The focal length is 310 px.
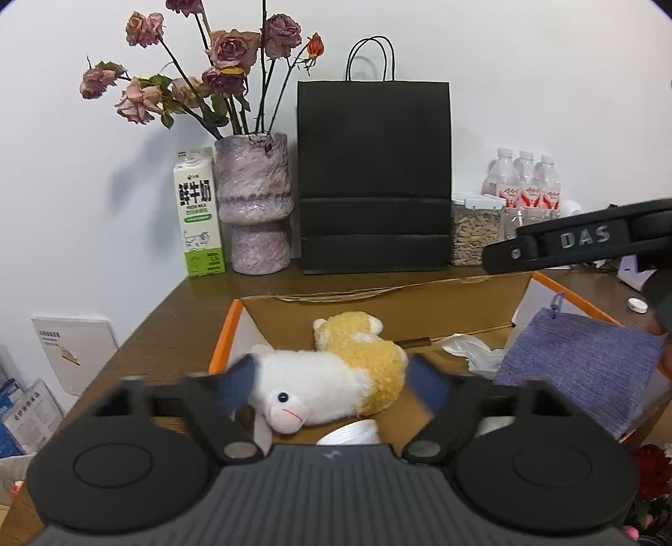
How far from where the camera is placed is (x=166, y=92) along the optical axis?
389 millimetres

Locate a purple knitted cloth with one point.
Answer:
(579,369)

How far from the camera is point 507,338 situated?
0.317 meters

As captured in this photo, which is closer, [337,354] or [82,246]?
[337,354]

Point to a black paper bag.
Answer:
(373,176)

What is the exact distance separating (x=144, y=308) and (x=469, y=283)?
2.410 ft

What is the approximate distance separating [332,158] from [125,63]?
559 millimetres

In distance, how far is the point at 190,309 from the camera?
42.6 cm

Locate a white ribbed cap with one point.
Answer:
[349, 435]

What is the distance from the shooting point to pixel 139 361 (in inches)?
11.93

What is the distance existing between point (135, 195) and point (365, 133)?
516mm

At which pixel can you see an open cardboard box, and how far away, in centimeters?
(378, 311), 30.4 centimeters

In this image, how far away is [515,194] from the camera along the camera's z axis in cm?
54.1

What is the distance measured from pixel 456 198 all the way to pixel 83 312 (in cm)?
99.4

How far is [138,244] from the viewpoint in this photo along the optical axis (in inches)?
24.76

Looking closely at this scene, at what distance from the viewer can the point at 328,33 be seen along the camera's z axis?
1.552ft

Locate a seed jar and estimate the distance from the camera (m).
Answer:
(474, 235), 0.522 m

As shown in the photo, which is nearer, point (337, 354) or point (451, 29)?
point (337, 354)

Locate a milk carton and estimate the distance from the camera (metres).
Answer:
(197, 219), 0.515 metres

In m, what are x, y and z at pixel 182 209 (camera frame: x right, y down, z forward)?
(-0.267, -0.127, 0.502)

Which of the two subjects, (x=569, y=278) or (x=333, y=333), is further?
(x=569, y=278)

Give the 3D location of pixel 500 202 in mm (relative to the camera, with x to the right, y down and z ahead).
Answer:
(298, -141, 494)

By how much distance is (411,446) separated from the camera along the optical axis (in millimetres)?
61
